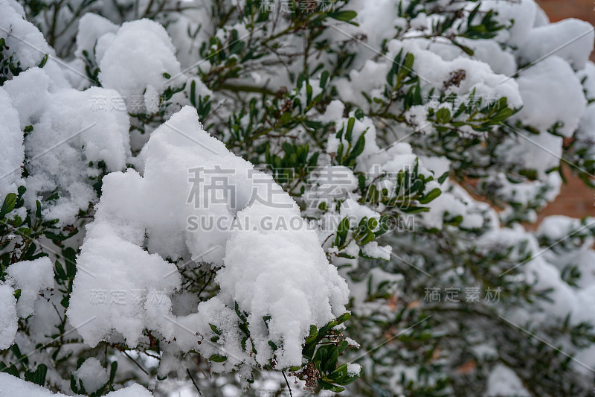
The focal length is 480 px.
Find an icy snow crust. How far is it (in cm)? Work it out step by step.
Pixel: (239, 252)
Edges: (97, 209), (342, 312)
Apparent size = sqrt((342 - 97)**2 + (312 - 209)**2) = 266 px
True size ~ 25.3 cm
Depth = focal length * true size / apparent size = 480 * 25.3 / 266 = 45.7 cm
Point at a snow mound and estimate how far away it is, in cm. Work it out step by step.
Pixel: (136, 58)
Edges: (100, 70), (173, 46)
Apparent size = sqrt((173 - 100)**2 + (70 - 46)**2) = 77 px
True size ~ 9.8 cm
Depth = focal length * true size / apparent size = 480 * 9.8 / 77 = 61.1 cm
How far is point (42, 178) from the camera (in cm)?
52.8
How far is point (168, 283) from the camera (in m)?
0.472
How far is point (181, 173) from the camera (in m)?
0.472
